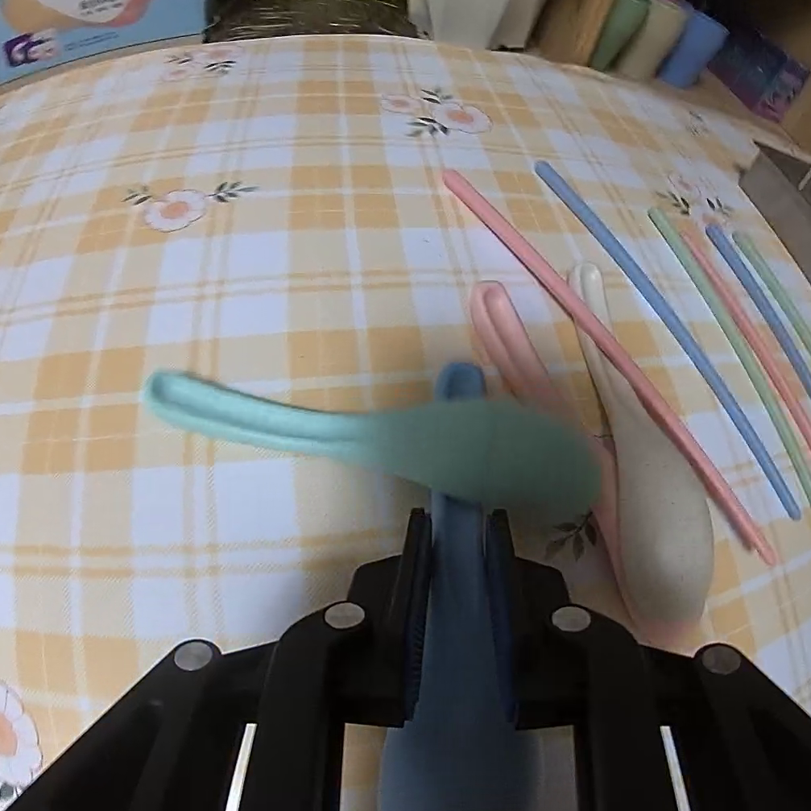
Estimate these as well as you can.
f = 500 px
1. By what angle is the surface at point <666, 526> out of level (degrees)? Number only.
16
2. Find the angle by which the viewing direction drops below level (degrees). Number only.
61
